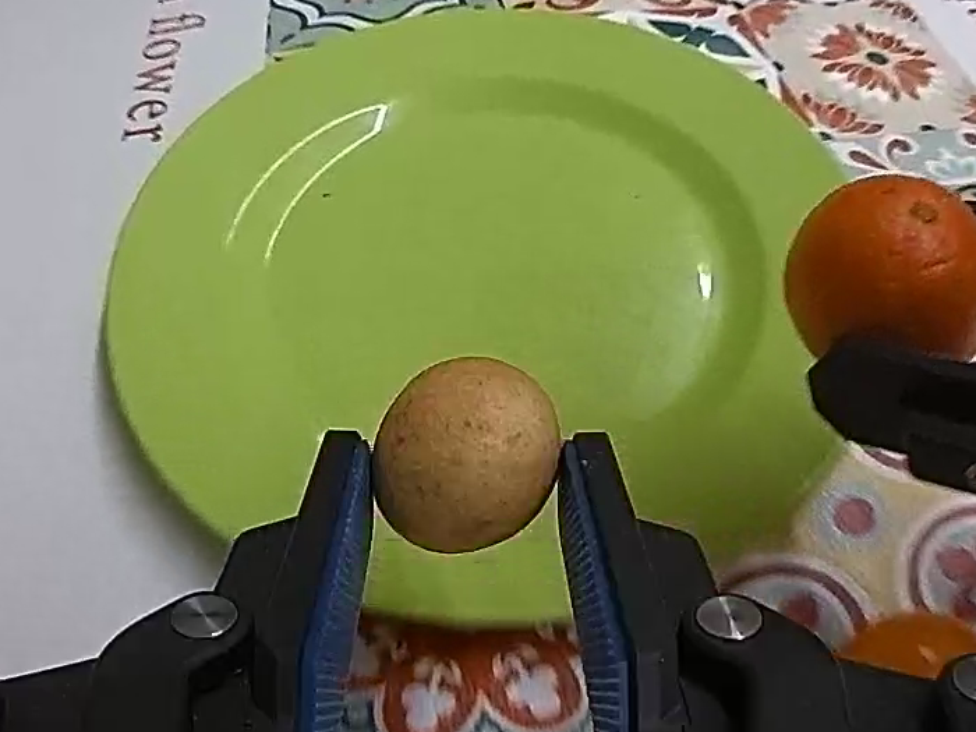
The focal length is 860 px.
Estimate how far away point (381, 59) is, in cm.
29.8
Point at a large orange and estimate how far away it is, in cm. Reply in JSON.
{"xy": [895, 264], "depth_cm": 12.8}
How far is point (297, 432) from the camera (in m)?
0.207
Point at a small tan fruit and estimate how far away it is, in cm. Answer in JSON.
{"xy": [470, 439], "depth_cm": 11.4}
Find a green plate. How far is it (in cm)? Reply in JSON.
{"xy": [579, 201], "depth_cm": 26.4}
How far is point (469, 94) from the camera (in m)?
0.294
